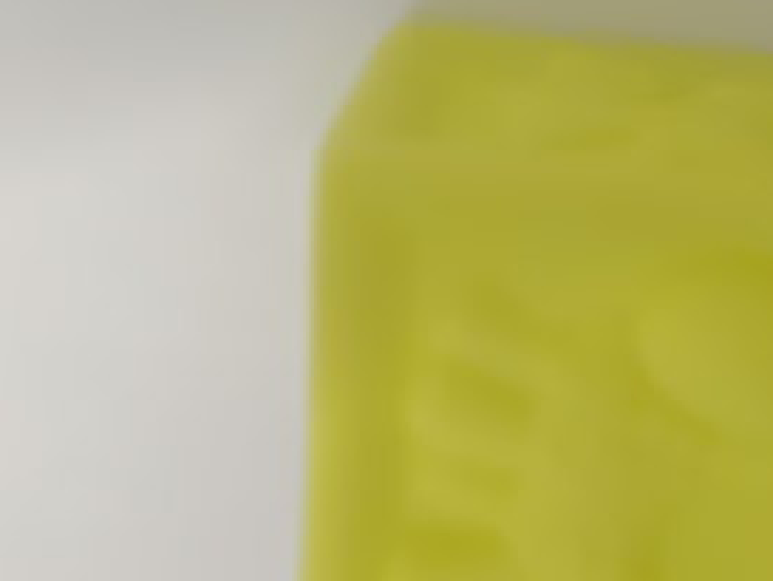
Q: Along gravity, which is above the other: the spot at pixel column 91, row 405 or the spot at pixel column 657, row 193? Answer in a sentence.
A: The one that's higher is the spot at pixel column 657, row 193.
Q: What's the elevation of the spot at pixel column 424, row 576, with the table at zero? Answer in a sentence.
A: Relative to the table, the height of the spot at pixel column 424, row 576 is 5.3 cm.
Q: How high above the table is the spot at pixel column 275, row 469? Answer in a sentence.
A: The spot at pixel column 275, row 469 is 0.0 cm above the table.
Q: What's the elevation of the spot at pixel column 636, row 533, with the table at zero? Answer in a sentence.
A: Measured up from the table, the spot at pixel column 636, row 533 is at 5.3 cm.
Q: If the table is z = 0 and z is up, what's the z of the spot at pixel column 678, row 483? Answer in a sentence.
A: Measured up from the table, the spot at pixel column 678, row 483 is at 5.3 cm.
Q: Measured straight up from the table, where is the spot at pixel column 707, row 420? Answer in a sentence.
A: Relative to the table, the height of the spot at pixel column 707, row 420 is 5.2 cm.
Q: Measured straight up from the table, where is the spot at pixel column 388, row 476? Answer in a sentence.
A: The spot at pixel column 388, row 476 is 5.4 cm above the table.
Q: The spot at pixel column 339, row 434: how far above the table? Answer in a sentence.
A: Relative to the table, the height of the spot at pixel column 339, row 434 is 5.4 cm.
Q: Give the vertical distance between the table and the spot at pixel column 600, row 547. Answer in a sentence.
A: Measured up from the table, the spot at pixel column 600, row 547 is at 5.3 cm.
